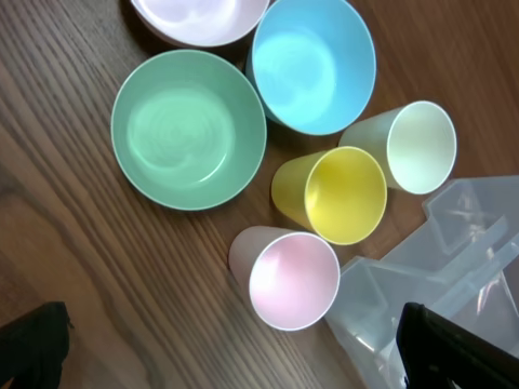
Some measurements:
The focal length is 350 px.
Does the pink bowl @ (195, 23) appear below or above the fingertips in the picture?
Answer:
above
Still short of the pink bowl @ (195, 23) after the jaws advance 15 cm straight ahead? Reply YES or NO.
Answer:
YES
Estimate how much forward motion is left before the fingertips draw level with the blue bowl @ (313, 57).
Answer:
29.3 cm
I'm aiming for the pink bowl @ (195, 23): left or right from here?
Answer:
left
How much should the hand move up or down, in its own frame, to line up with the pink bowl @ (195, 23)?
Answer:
up 7.3 cm
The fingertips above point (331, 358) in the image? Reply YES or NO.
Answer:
YES
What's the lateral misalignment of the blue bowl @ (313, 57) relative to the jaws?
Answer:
right 7.5 cm
